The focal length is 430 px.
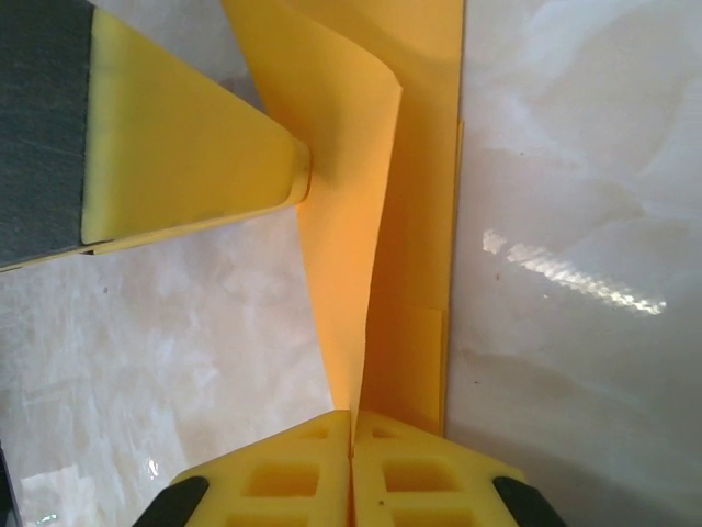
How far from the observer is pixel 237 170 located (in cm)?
7.6

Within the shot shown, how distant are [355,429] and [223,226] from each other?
0.296 ft

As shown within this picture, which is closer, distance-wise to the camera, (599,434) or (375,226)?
(599,434)

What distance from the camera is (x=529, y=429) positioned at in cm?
7.6

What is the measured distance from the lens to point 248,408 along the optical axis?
0.419 ft

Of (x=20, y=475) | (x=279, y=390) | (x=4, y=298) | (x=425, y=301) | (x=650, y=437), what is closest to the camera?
(x=650, y=437)

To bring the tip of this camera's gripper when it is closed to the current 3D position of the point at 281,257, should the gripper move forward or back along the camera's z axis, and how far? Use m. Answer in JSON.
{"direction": "forward", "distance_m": 0.031}

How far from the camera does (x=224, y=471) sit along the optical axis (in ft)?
0.21

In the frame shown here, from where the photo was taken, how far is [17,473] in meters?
0.28

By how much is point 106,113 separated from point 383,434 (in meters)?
0.07

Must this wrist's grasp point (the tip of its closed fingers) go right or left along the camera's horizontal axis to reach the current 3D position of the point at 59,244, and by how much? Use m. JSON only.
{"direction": "left", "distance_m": 0.041}

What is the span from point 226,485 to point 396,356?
43mm

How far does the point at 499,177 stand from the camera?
0.276 ft

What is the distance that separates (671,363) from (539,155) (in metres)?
0.04

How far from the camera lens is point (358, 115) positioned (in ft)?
0.33

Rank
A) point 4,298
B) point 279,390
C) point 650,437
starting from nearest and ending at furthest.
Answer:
point 650,437 < point 279,390 < point 4,298

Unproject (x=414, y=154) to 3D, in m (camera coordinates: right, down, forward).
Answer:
(0.014, -0.025, 0.093)

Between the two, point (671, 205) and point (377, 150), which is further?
point (377, 150)

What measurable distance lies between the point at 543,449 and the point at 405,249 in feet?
0.15

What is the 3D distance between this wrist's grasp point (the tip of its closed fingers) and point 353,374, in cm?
1.2

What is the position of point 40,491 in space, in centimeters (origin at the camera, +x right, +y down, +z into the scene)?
(-18.0, 12.9, 24.6)

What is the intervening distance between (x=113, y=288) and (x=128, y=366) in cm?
4.0

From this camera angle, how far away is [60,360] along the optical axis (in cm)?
23.9

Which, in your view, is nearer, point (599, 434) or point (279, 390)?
point (599, 434)

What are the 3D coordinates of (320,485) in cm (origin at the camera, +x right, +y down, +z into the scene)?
(-0.4, 3.1, 6.2)

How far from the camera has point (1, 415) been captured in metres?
0.32

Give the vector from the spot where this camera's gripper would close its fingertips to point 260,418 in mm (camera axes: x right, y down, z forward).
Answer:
(-27, 8, 31)
